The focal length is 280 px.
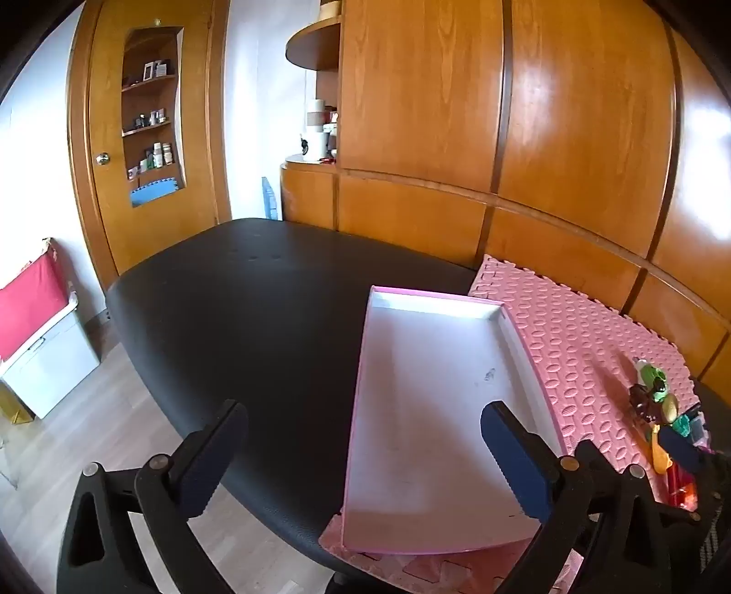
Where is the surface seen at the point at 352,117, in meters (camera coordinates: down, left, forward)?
(-0.475, 0.027, 0.538)

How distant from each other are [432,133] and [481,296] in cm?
35.6

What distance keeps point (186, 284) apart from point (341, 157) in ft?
1.538

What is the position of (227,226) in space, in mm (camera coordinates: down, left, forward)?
(-285, 422, 765)

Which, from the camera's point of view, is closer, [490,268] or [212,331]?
[212,331]

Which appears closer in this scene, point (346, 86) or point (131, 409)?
point (346, 86)

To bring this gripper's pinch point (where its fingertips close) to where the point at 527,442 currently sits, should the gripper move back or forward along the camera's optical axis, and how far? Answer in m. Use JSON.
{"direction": "back", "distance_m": 0.055}

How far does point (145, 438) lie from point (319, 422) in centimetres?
91.2

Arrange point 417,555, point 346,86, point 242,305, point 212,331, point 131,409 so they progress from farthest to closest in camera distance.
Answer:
point 131,409
point 346,86
point 242,305
point 212,331
point 417,555

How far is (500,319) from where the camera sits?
13.86 inches

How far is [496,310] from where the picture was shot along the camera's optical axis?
0.359m

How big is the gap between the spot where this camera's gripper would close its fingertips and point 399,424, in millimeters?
126

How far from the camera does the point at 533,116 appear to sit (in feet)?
1.153

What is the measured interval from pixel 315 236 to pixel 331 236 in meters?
0.041

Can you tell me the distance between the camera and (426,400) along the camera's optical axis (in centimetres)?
26.0

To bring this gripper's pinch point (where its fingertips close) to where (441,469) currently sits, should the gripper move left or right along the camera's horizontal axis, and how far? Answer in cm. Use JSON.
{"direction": "right", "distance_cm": 6.4}

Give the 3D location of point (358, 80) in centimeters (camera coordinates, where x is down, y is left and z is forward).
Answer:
(-54.8, 1.1, 47.2)

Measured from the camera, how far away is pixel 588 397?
26.4 cm

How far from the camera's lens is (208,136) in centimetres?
129.3

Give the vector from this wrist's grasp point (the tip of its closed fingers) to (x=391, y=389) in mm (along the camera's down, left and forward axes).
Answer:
(34, -27, 137)

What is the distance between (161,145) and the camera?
1616mm

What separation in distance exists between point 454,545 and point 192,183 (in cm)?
197.0

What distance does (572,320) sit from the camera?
39.1 cm

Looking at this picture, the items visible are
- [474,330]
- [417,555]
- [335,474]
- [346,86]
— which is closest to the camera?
[417,555]

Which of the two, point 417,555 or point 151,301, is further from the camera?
point 151,301

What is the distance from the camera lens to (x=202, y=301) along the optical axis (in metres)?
0.445

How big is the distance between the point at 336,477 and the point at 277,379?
14.1 cm
